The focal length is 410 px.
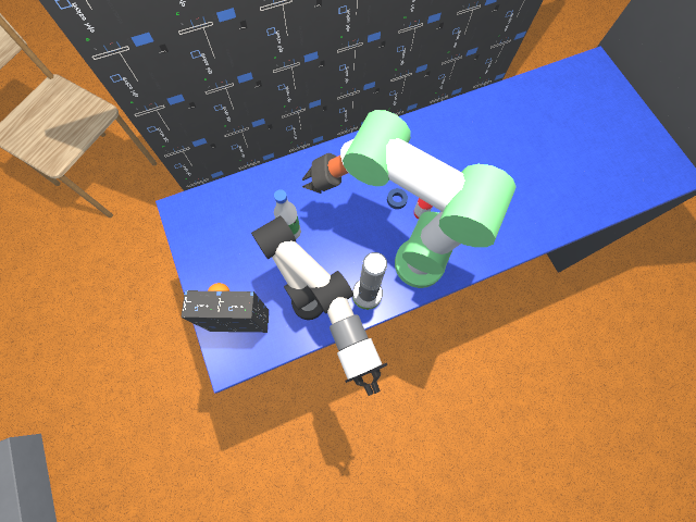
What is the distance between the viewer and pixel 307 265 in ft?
2.932

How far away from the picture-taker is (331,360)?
2019mm

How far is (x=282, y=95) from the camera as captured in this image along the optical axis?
153.8 cm

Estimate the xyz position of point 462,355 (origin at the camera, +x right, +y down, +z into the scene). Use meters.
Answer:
(0.574, 0.471, 2.040)

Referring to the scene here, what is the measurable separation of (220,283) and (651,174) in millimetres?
1372

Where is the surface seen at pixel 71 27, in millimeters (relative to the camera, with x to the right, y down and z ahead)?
(-700, -590, 1031)

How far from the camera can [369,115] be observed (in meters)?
0.877

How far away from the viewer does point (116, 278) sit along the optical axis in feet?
6.988

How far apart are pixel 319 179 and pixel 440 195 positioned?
0.319 metres

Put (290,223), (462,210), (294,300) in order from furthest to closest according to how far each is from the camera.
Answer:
(290,223) → (294,300) → (462,210)

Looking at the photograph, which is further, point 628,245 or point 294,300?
point 628,245

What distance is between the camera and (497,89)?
1391 millimetres

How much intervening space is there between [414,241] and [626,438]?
1740mm

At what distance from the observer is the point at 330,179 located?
0.962m

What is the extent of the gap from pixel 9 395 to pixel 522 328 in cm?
252.7

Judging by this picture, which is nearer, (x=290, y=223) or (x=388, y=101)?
(x=290, y=223)

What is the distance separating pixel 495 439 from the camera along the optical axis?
191.9 centimetres
